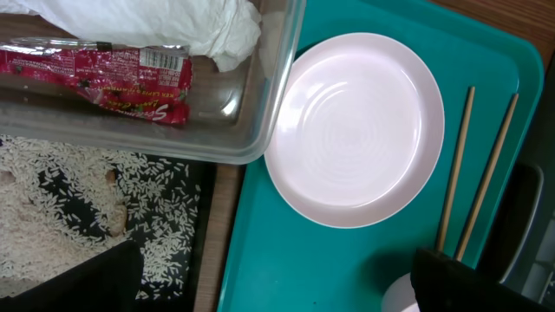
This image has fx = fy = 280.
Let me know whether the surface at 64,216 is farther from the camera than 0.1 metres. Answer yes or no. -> Yes
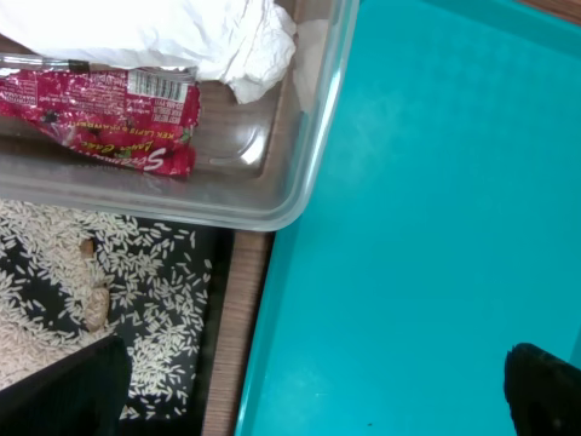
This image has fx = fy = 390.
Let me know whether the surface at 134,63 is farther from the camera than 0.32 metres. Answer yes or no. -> No
